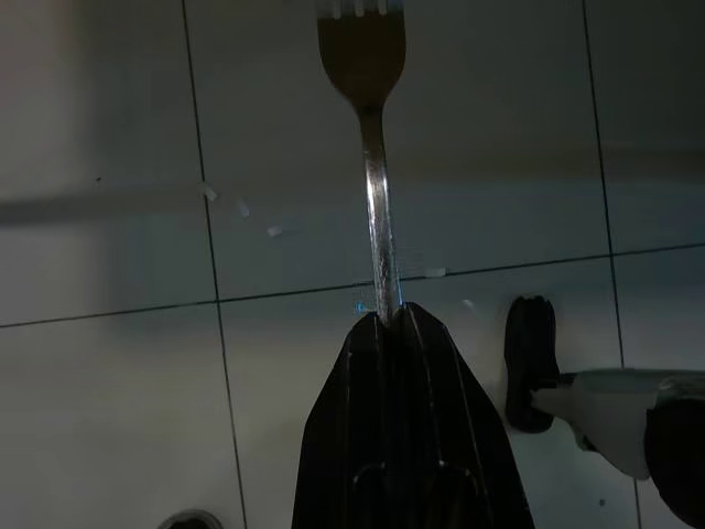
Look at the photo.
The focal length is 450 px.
Question: Please give distance of point [179, 38] from the fork located at [370, 165]. Answer in cm.
Answer: The distance is about 61.8 cm.

Question: The fork located at [370, 165] is how far from the camera, in cm?
Answer: Approximately 10.9 cm.

Question: For this image, determine the depth of point [9, 328]. Answer in cm.
Answer: Its depth is about 55.6 cm.

Question: farther from camera: point [370, 51] or point [230, 248]?
Answer: That's point [230, 248].

Question: Quick one: depth of point [579, 431], in cm?
Answer: That's 52.3 cm.

Question: Estimate the camera's range to point [179, 38]. Answer in cm.
Answer: Its depth is about 60.2 cm.

